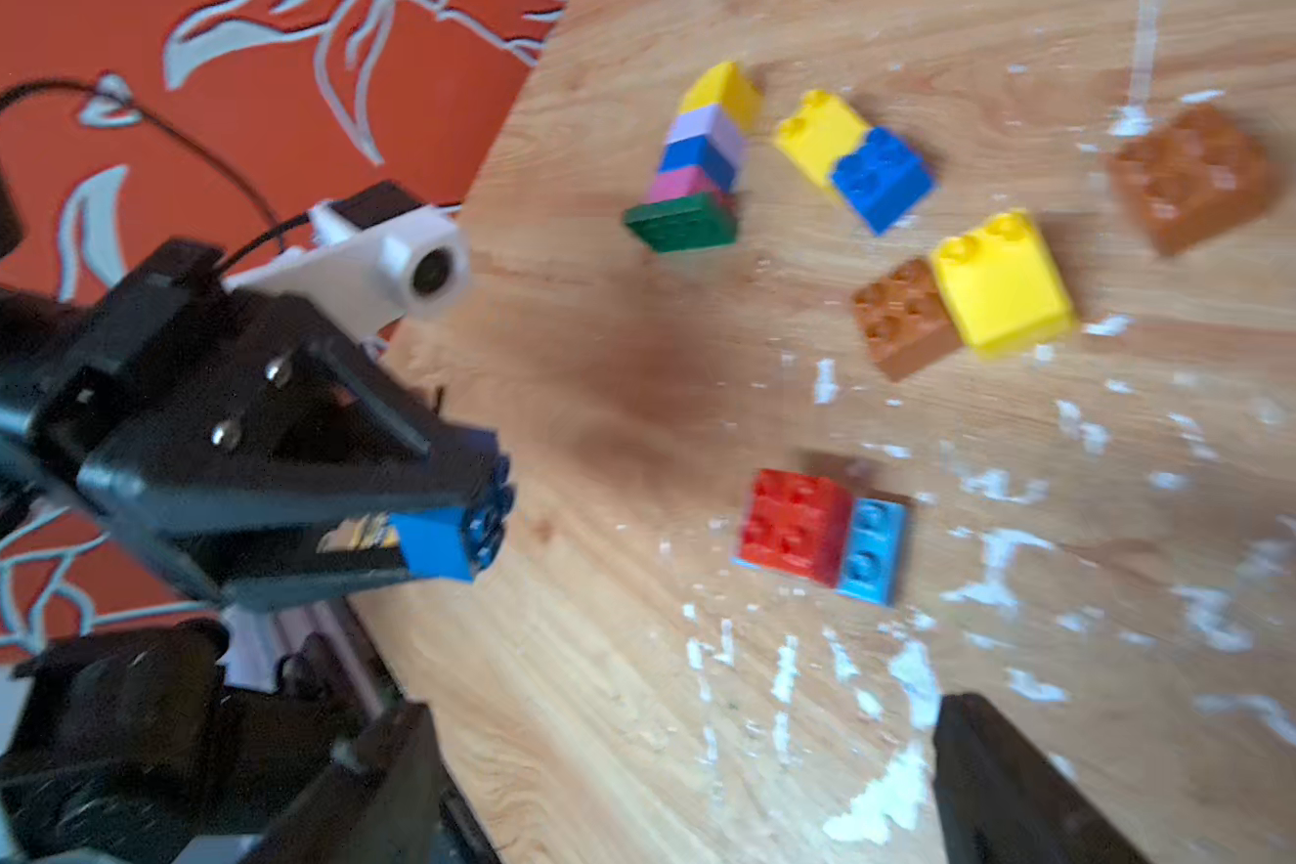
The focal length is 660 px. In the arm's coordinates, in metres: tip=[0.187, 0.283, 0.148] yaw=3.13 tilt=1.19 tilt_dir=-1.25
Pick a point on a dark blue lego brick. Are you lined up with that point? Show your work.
Dark blue lego brick: pixel (884, 180)
Going straight down, the gripper lands at: (1004, 790)
Offset right in the picture ≈ 0.011 m, ignoring height (the point only appears left of the landing spot because of the viewpoint)
Offset up in the picture ≈ 0.203 m
Picture right, in the arm's axes = (cos(yaw), sin(yaw)) = (cos(3.13), sin(3.13)) = (-1.000, 0.012)
Picture up, in the arm's axes = (-sin(yaw), cos(yaw)) = (-0.012, -1.000)
Move = offset right × picture right + offset up × picture up = 0.011 × (-1.000, 0.012) + 0.203 × (-0.012, -1.000) = (-0.013, -0.203) m
New position = tip + move = (0.187, 0.283) + (-0.013, -0.203) = (0.174, 0.080) m
Length of the move = √((-0.013)² + (-0.203)²) = 0.203 m
Lined up (within 0.02 m)? 0.203 ≥ 0.02, so no
